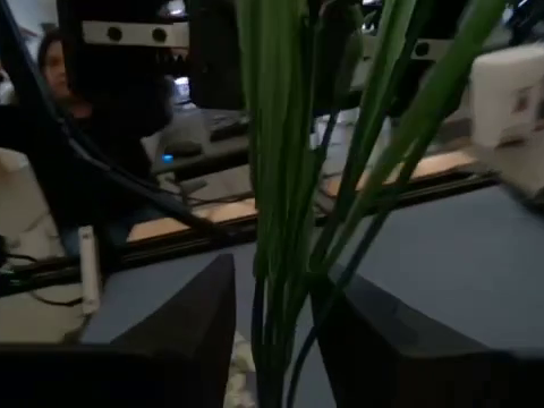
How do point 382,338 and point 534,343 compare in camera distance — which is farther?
point 534,343

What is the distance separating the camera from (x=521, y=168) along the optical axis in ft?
8.229

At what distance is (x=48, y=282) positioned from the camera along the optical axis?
2.244 ft

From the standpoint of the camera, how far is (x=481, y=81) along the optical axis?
108.06 inches

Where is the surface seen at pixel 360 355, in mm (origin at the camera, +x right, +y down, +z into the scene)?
(16, 28, 70)

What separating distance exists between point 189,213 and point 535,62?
2842mm

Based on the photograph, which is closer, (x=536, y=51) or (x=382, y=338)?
(x=382, y=338)

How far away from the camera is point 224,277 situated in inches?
3.37

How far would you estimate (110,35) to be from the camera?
0.521ft

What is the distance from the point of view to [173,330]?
2.39 inches

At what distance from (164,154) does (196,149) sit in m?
0.100

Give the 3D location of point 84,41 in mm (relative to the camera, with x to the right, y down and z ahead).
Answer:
(-85, -74, 160)

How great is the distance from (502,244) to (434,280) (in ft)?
0.419

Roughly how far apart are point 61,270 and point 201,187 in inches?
15.32

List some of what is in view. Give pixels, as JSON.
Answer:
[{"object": "person", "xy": [91, 126]}]

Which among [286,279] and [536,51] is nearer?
[286,279]

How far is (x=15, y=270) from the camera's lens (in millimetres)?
698

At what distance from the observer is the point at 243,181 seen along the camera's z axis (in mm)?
928
